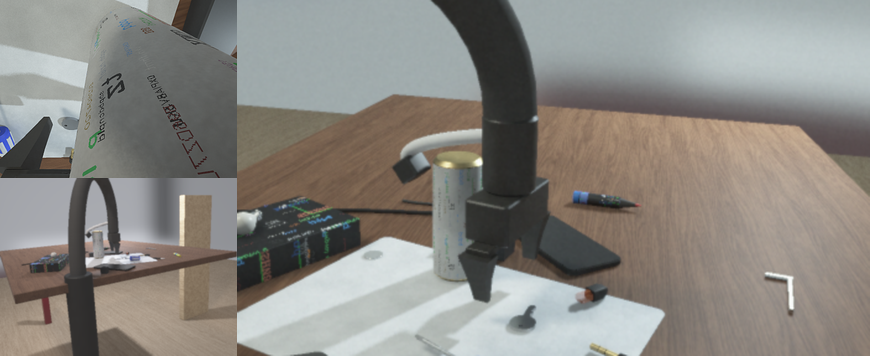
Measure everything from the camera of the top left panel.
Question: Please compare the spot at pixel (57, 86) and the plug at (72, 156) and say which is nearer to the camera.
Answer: the spot at pixel (57, 86)

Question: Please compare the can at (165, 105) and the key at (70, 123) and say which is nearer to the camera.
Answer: the can

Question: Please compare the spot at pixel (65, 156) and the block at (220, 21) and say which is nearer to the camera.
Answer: the block at (220, 21)

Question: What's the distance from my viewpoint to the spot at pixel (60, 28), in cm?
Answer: 9.4 cm

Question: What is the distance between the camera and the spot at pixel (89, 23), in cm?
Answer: 9.5 cm

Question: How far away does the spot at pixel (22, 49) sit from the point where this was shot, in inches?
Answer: 3.9 in

